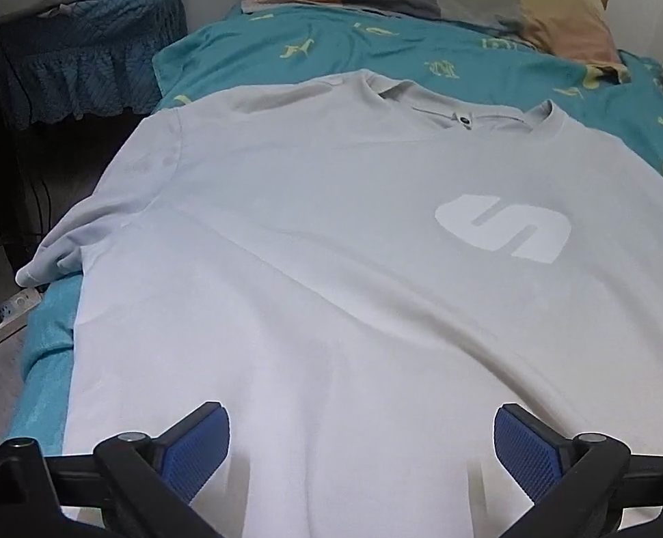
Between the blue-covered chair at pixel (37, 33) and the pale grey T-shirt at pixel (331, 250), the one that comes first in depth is the pale grey T-shirt.
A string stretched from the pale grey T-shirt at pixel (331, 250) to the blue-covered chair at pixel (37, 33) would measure 84 cm.
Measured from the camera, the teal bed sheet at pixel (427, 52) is 68 cm away.
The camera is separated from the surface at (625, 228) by 37 cm.
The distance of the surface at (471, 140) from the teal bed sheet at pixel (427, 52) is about 29 cm.
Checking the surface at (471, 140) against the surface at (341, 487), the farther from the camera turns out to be the surface at (471, 140).
